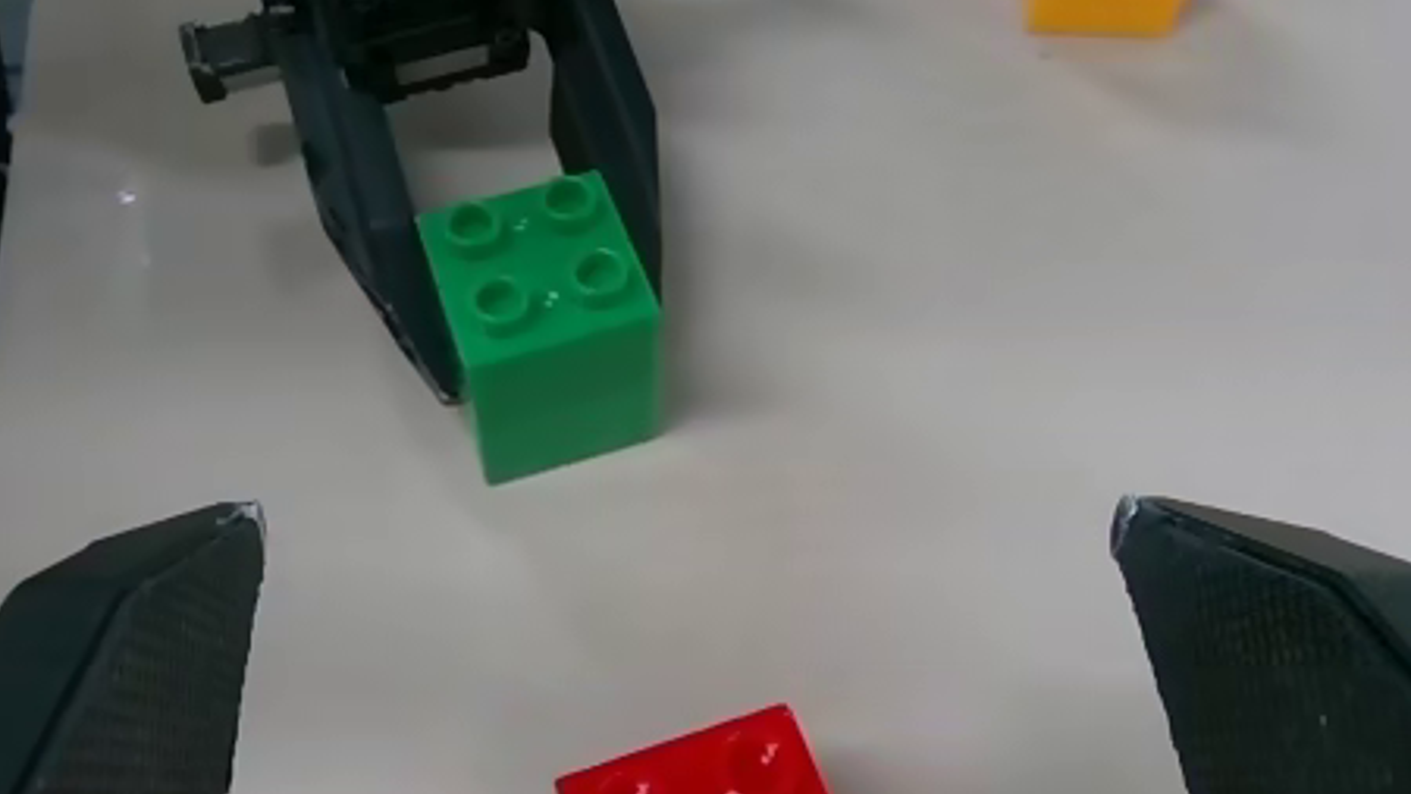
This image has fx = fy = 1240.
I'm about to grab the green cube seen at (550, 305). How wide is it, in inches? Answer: 1.2 in
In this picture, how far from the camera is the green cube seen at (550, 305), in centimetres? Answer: 17.9 cm
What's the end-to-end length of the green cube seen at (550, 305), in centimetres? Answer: 4.3 cm
